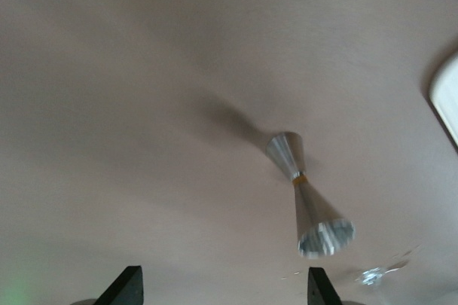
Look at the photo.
(1) What is the forward (approach-axis) distance from the jaw tips to the shiny conical metal jigger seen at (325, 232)? Roughly is fine.
Solution: About 7 cm.
(2) Left or right of the claw is the shiny conical metal jigger?
Solution: Right.
(3) Would the jaws have to travel up or down in the wrist-cam image to be aimed directly at the shiny conical metal jigger?
Solution: Up.
